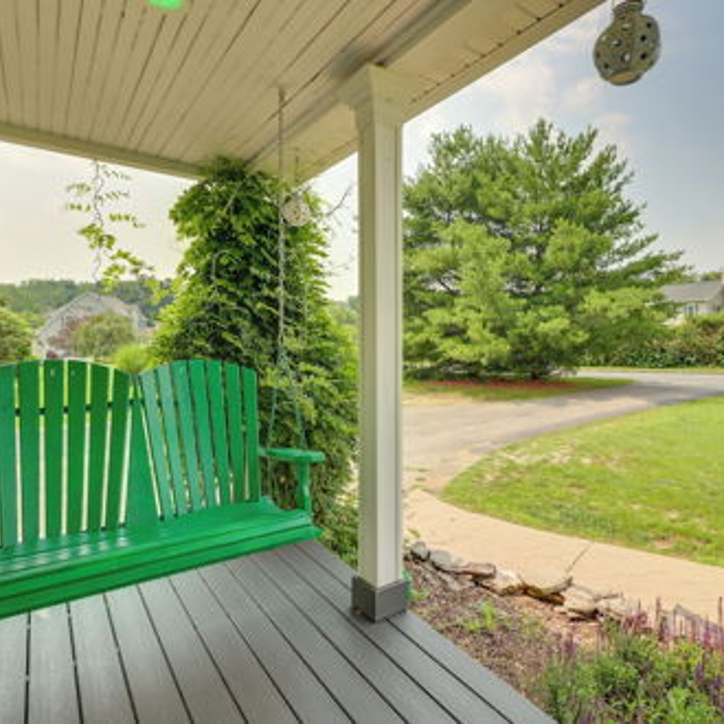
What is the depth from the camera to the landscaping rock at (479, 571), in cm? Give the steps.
Edge pixels: (456, 572), (496, 574)
Actual size across the view ≈ 23.2 cm
Apparent size = √((496 - 456)² + (574 - 572)²) = 40 px
Focal length ≈ 440 px
Distance from the camera = focal length · actual size / apparent size = 440 · 23.2 / 40 = 255.2 cm
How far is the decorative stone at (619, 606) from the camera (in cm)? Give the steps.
Edge pixels: (596, 607), (638, 607)
Actual size across the view ≈ 21.1 cm
Apparent size = 638 - 596 = 42 px
Distance from the camera = focal length · actual size / apparent size = 440 · 21.1 / 42 = 221.0 cm
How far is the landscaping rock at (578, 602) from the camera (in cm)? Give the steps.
Edge pixels: (562, 603), (597, 603)
Actual size across the view ≈ 18.4 cm
Apparent size = 597 - 562 = 35 px
Distance from the camera = focal length · actual size / apparent size = 440 · 18.4 / 35 = 231.3 cm
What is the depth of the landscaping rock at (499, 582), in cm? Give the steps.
Edge pixels: (482, 579), (521, 593)
Actual size across the view ≈ 23.2 cm
Apparent size = √((521 - 482)² + (593 - 579)²) = 41 px
Distance from the camera = focal length · actual size / apparent size = 440 · 23.2 / 41 = 249.0 cm
